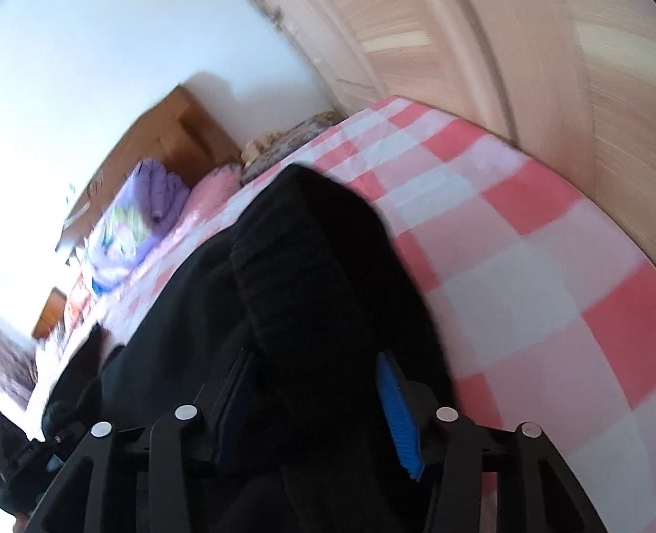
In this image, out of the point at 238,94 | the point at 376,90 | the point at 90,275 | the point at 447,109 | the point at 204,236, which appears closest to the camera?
the point at 447,109

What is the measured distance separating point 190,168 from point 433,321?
1.691 m

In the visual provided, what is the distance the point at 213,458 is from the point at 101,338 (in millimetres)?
659

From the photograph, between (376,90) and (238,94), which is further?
(238,94)

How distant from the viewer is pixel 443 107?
287mm

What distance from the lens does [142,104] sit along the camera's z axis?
52.30 inches

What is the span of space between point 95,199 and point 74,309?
0.754 m

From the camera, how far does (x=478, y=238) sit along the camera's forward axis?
0.165 meters

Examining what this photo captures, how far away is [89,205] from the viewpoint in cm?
153.9

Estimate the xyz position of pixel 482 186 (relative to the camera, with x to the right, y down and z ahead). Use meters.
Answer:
(0.113, -0.060, 0.189)

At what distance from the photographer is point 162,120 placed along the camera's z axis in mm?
1339

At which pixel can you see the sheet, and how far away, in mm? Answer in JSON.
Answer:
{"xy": [528, 264], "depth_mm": 135}

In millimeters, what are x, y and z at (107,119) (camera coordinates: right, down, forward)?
(-1367, -966, 1309)

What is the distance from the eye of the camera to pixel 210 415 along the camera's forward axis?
7.2 cm

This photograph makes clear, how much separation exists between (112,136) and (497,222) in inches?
82.27

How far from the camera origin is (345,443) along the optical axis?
0.103 m

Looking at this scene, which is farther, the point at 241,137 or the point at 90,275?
the point at 241,137

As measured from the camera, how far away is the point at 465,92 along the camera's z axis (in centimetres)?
21.7

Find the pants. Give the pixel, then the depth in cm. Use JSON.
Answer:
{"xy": [313, 254], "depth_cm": 12.4}
